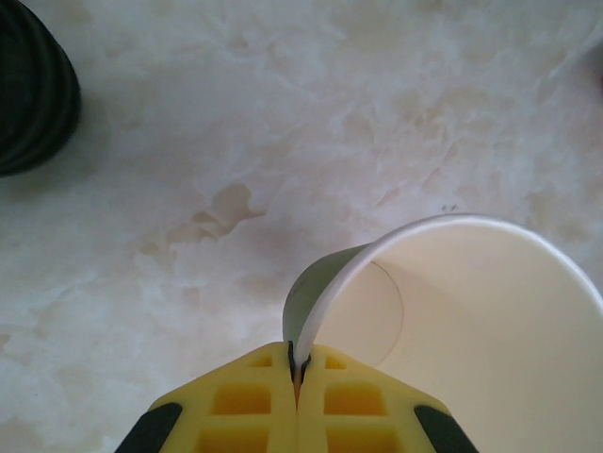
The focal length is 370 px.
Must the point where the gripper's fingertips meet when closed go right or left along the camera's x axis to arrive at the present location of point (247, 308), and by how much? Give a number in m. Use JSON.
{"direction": "left", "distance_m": 0.032}

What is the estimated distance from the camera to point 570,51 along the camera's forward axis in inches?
11.96

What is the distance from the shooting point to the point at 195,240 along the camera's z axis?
0.768ft

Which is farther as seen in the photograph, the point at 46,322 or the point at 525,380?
the point at 46,322

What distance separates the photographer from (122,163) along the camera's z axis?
224 millimetres

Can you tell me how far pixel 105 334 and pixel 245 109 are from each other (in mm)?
164

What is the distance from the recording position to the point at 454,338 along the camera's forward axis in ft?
0.464

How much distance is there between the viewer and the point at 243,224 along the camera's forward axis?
0.791 ft

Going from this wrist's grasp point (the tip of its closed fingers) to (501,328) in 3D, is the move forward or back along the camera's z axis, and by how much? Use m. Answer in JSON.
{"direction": "forward", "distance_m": 0.029}

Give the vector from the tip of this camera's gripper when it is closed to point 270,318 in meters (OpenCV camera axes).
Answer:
(-0.017, 0.024, 0.152)

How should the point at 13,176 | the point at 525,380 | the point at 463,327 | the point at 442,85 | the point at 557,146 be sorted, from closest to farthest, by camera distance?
the point at 525,380, the point at 463,327, the point at 13,176, the point at 442,85, the point at 557,146

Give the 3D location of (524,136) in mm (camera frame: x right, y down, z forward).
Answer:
(183, -74, 293)

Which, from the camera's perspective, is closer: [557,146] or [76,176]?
[76,176]

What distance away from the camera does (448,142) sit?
0.277 m

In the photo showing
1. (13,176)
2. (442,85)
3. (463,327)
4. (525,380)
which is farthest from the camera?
(442,85)

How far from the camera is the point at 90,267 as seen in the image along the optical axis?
0.220 meters

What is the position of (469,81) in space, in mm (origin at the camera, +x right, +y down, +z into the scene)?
(133, -113, 281)

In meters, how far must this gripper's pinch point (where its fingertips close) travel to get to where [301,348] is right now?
0.015

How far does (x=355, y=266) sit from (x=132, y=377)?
0.654 feet

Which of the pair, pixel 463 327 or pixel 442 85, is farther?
pixel 442 85

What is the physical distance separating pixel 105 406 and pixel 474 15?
0.375 metres

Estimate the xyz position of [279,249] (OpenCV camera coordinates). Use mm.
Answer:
(-11, 13, 246)

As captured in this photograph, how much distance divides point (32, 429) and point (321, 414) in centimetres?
23.3

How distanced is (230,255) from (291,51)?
14.2 cm

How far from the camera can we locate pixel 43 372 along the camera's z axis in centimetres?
21.3

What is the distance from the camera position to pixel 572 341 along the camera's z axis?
10.1 cm

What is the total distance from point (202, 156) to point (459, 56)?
0.681 feet
